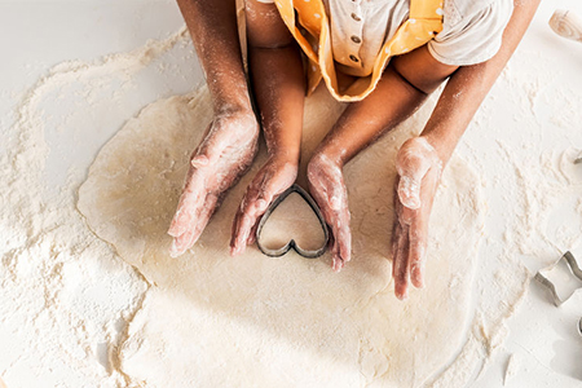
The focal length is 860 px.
**Any idea how wide the metal cookie cutter at (292, 241) is? Measure in cm.**
7 centimeters

**what is distance of the metal cookie cutter at (292, 241) to the camera
Measure in cm.**
90 centimeters

